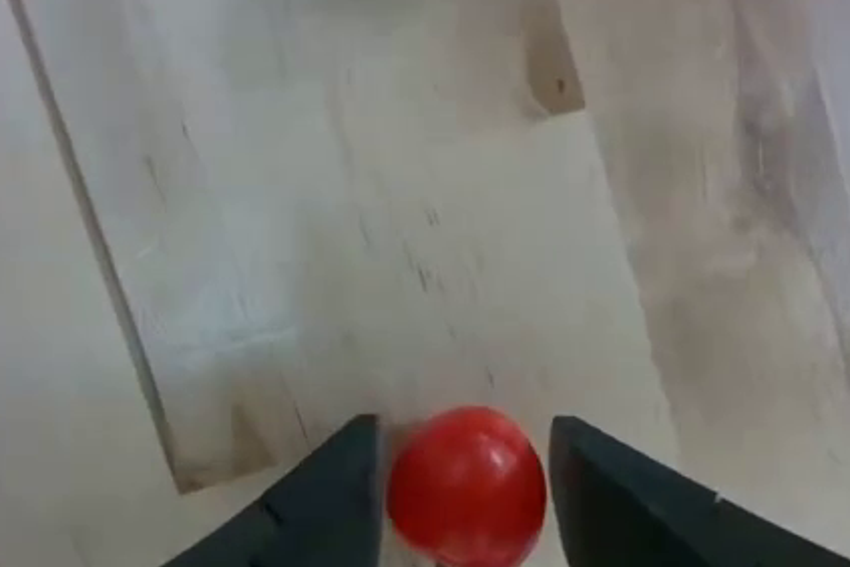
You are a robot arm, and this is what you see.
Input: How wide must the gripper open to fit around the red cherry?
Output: 2.6 cm
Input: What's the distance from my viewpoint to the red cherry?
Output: 10.3 cm
